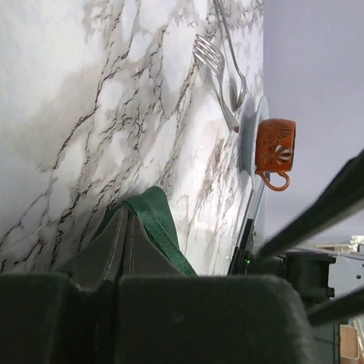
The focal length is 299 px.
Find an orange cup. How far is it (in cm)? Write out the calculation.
Pixel: (275, 148)
Opposite edges: (256, 152), (293, 156)
Apparent size = √((293 - 256)² + (156 - 152)²) = 37 px
Physical size ≈ 5.1 cm
Depth = focal length × physical size / apparent size = 299 × 5.1 / 37 = 41.2 cm
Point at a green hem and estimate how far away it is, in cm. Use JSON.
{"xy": [160, 221], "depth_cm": 16.8}
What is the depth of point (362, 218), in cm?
69.0
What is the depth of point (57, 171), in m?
0.115
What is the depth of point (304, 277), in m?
0.438
